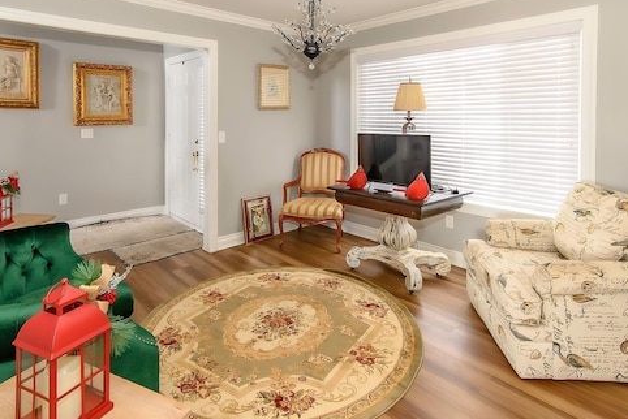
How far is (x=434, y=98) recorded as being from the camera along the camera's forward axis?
3993mm

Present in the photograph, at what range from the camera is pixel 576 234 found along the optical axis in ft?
8.51

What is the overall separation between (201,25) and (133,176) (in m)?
2.60

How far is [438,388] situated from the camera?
86.2 inches

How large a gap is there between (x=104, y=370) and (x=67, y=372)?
102 mm

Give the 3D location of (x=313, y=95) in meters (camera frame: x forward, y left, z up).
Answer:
(5.01, 0.01, 1.43)

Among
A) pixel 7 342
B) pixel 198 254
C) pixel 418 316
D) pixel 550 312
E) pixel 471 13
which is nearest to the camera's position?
pixel 7 342

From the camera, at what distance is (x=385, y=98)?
14.5 feet

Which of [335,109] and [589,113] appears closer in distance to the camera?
[589,113]

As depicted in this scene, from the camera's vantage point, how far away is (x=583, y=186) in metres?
2.84

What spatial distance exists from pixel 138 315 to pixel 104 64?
3673mm

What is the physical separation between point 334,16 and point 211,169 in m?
2.02

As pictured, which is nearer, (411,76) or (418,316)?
(418,316)

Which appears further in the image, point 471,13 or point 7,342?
point 471,13

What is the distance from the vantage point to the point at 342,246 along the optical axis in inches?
177

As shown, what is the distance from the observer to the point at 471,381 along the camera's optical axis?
224cm

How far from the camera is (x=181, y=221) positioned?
553 cm

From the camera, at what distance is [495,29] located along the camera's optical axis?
3395 mm

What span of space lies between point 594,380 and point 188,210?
4599mm

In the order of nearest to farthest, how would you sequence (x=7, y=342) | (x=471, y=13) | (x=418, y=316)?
(x=7, y=342)
(x=418, y=316)
(x=471, y=13)

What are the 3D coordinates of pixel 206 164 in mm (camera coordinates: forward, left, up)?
(4181, 1132, 476)

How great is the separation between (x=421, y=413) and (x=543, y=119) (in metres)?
2.54

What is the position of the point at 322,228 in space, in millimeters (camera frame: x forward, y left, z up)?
(5231, -103, -237)
